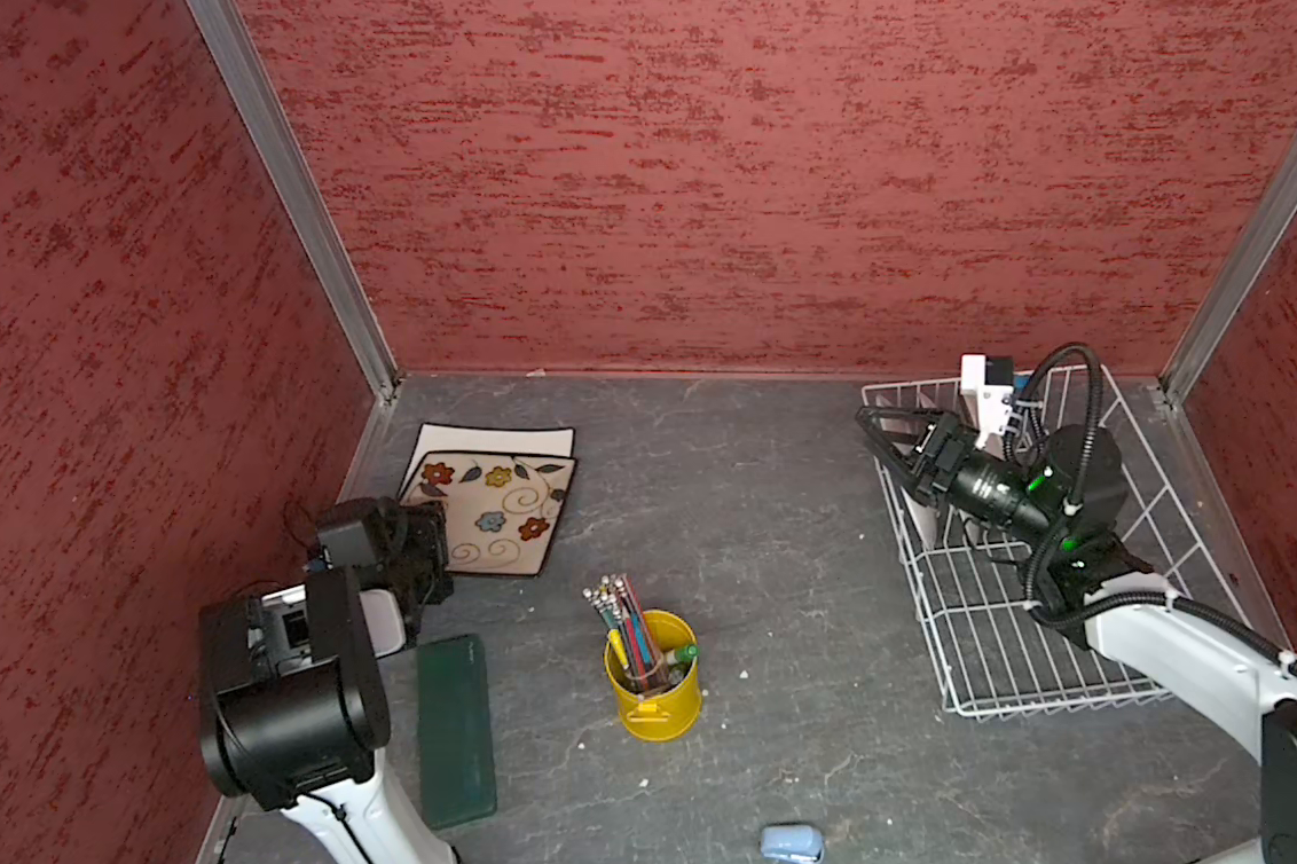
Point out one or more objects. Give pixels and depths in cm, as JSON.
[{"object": "coloured pencils bundle", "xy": [644, 662], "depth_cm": 84.2}, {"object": "yellow pencil cup", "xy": [665, 714], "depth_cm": 82.7}]
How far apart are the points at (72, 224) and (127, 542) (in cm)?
27.8
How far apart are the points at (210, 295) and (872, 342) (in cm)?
83.6
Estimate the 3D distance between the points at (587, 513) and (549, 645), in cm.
19.3
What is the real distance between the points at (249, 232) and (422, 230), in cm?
20.2
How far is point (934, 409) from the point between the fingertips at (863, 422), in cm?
8.8
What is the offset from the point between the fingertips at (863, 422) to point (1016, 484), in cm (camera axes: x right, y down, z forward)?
12.5, 5.7, -6.1
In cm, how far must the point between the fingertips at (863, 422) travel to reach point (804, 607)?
30.9
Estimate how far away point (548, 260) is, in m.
1.120
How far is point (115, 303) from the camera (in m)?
0.739
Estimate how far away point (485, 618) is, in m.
0.990
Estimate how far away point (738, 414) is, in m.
1.215
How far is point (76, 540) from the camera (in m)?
0.696
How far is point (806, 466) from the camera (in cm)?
114.8
